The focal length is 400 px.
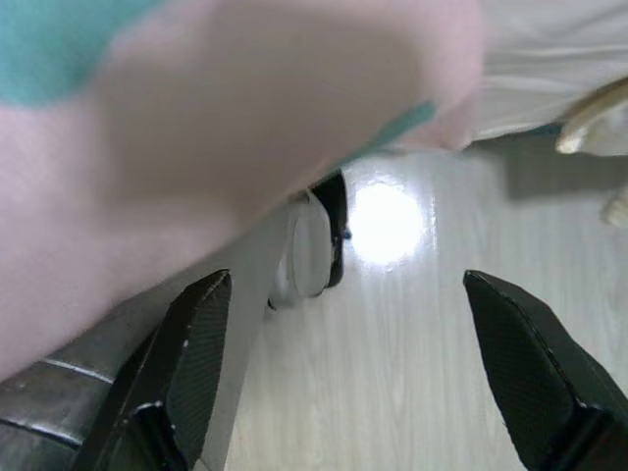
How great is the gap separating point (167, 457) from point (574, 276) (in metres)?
0.661

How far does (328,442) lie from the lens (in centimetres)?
65.3

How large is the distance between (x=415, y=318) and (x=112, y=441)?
0.604 metres

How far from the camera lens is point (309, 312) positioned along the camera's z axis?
0.627 metres

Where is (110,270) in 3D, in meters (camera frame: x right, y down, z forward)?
(-0.045, 0.009, 0.088)

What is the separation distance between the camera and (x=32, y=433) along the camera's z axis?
0.078 m

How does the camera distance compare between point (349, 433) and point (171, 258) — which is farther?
point (349, 433)

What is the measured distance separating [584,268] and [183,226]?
651 millimetres

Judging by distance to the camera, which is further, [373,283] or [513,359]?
[373,283]

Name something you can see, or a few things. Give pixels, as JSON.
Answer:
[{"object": "blurred pink pillow", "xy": [216, 146]}]

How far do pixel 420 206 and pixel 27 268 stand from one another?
573 millimetres

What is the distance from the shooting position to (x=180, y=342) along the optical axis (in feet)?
0.254

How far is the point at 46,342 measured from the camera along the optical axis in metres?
0.075

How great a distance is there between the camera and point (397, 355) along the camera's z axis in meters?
0.636

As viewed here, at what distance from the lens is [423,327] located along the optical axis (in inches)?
24.64

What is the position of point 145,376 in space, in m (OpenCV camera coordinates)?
(-0.031, 0.027, 0.073)

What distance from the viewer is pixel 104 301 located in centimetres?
8.1
